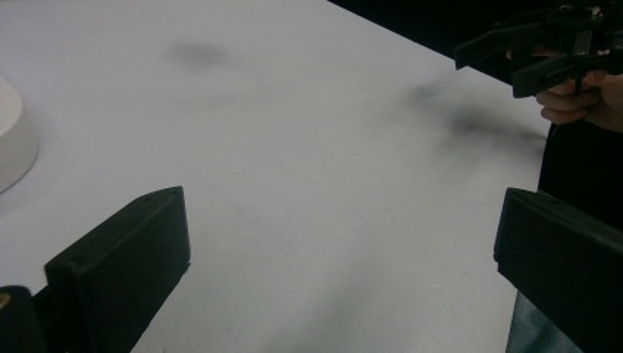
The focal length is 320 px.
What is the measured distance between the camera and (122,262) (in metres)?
0.062

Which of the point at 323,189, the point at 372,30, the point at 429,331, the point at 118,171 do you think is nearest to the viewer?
the point at 429,331

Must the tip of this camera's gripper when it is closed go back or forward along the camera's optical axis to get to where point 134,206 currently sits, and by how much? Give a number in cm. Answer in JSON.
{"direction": "back", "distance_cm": 3.7}

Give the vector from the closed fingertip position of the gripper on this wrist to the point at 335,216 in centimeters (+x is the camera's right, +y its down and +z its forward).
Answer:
(0.6, 1.9, 10.0)

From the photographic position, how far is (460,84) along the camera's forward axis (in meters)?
0.464

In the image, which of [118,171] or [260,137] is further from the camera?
[260,137]

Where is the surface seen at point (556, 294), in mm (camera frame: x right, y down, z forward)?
(55, 27, 72)

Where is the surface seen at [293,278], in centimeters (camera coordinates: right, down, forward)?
(-1.0, 5.5, 17.1)

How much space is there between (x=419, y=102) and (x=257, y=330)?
12.81 inches

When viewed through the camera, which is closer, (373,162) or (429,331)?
(429,331)

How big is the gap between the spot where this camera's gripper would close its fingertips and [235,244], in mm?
88

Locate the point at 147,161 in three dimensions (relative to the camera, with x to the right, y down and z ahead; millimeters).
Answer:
(-106, -10, 206)

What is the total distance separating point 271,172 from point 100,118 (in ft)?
0.413

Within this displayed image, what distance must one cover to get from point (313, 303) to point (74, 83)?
0.798 ft

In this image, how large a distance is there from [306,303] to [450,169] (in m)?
0.198

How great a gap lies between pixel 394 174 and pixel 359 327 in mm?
138

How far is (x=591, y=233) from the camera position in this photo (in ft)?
0.212

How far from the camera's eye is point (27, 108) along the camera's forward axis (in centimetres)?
21.2

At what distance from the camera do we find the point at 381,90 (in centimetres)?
38.1

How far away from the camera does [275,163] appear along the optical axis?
0.236 meters

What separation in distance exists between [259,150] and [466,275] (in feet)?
0.549

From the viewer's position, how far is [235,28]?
1.324 ft

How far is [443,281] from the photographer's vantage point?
7.73 inches

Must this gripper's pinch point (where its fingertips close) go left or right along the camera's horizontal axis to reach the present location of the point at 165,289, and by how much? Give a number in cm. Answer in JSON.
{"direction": "left", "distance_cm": 4.5}

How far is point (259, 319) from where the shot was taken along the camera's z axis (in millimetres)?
151

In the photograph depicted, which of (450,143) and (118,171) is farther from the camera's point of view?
(450,143)

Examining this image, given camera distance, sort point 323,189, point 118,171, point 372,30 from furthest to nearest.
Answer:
1. point 372,30
2. point 323,189
3. point 118,171
